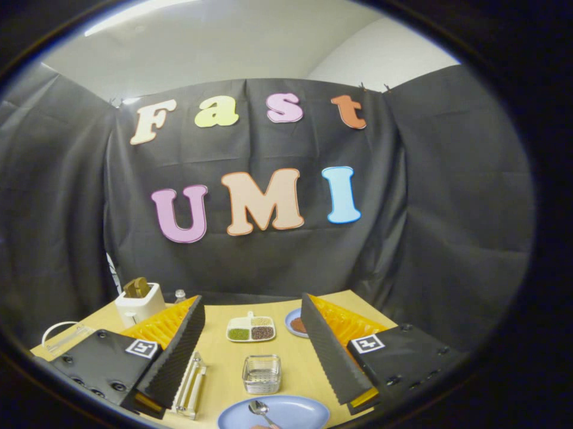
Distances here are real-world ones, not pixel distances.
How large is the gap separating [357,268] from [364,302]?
28.9cm

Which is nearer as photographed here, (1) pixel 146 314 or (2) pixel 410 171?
(1) pixel 146 314

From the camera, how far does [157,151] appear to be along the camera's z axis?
35.59 inches

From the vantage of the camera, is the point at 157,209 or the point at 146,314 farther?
the point at 157,209

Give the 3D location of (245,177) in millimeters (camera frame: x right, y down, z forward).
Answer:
(-200, -212, 947)

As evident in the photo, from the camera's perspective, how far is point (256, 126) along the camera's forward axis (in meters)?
0.991

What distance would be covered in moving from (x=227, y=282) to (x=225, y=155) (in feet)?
2.484

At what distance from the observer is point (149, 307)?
17.54 inches

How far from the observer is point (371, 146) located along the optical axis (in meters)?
1.056

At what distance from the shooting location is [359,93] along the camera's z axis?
3.608 feet

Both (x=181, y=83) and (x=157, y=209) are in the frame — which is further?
(x=181, y=83)

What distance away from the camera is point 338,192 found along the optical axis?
98.1 cm

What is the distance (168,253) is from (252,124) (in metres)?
0.937

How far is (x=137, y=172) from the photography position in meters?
0.880

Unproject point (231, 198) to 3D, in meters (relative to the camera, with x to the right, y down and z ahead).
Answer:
(-0.265, -0.094, 0.929)

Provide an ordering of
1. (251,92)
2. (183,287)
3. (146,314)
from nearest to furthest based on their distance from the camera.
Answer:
(146,314)
(183,287)
(251,92)

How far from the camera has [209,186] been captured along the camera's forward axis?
924 mm

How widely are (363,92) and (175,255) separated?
1.781m

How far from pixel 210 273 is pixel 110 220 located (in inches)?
30.06

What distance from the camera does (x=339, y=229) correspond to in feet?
3.137

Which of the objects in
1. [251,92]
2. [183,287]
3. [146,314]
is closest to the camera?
[146,314]

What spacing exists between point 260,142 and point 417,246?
1.074m

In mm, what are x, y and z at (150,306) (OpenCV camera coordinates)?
(-427, 345, 449)
